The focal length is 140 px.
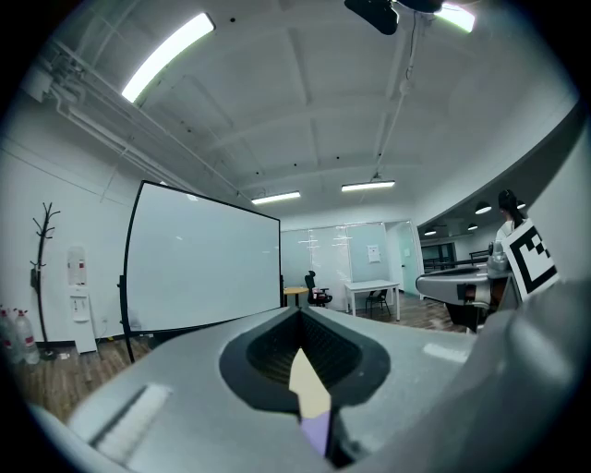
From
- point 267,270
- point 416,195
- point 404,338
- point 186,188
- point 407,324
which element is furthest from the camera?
point 416,195

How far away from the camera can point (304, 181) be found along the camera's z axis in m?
3.743

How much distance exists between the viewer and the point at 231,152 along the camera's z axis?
8.828 feet

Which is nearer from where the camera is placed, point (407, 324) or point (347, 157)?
point (407, 324)

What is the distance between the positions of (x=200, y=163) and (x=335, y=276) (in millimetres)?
4351

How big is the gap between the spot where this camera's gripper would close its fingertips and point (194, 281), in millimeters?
925

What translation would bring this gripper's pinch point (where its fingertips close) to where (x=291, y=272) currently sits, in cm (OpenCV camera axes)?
(-16.1, 87.6, 377.9)

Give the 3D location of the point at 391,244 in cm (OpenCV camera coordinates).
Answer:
(308.3, 16.3, 405.7)

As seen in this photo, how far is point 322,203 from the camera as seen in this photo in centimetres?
416.4

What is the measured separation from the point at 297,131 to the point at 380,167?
7.236 ft

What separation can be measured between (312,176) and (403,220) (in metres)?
2.940

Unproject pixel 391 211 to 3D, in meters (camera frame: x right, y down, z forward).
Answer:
(2.807, -0.844, 3.653)

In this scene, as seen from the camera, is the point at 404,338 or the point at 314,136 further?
the point at 314,136

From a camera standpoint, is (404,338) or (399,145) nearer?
(404,338)

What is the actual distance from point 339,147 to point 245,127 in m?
2.007

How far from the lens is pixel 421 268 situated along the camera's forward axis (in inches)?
122.29

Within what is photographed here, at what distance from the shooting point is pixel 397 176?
3.352 metres

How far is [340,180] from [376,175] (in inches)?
56.73

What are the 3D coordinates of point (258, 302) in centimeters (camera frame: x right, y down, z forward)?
(-32.0, 52.5, 107.8)

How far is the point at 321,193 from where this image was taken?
13.909ft

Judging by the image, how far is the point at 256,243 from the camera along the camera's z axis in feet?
3.808

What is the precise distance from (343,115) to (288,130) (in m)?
1.059

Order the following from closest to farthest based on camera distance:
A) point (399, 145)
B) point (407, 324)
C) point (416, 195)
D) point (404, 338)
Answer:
point (404, 338) → point (407, 324) → point (399, 145) → point (416, 195)

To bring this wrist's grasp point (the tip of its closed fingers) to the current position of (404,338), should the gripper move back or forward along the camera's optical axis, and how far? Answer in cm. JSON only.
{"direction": "back", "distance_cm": 5.8}

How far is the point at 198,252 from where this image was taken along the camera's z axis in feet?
2.576

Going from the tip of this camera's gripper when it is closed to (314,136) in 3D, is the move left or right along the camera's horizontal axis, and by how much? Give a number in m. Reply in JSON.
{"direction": "right", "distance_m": 0.352}

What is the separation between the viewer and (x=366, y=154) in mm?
2849
